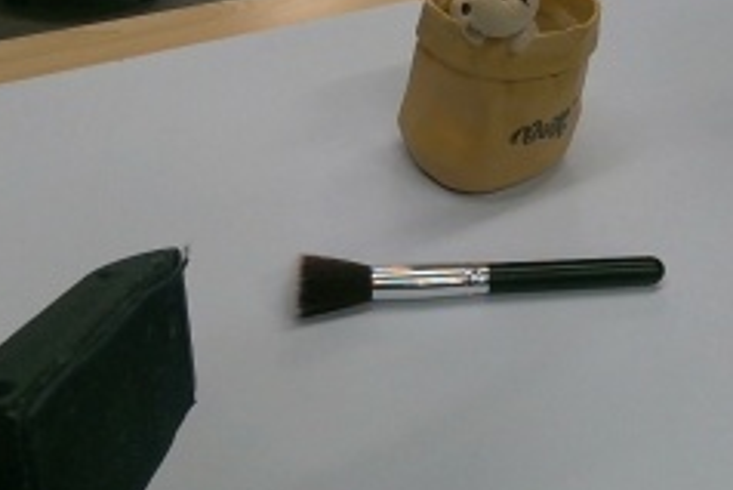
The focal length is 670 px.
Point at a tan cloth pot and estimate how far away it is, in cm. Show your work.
Location: (491, 103)
Endpoints: (413, 63), (579, 97)
Size in pixels = sqrt((579 - 413)^2 + (97 - 63)^2) = 169 px
True size: about 7.4 cm
Distance = focal length * true size / size in pixels = 670 * 7.4 / 169 = 29.3 cm
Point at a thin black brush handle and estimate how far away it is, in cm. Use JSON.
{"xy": [518, 278], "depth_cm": 26.0}
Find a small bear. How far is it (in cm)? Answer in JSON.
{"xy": [494, 7], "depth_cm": 24.2}
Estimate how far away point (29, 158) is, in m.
0.312
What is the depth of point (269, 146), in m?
0.328
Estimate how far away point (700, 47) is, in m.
0.433
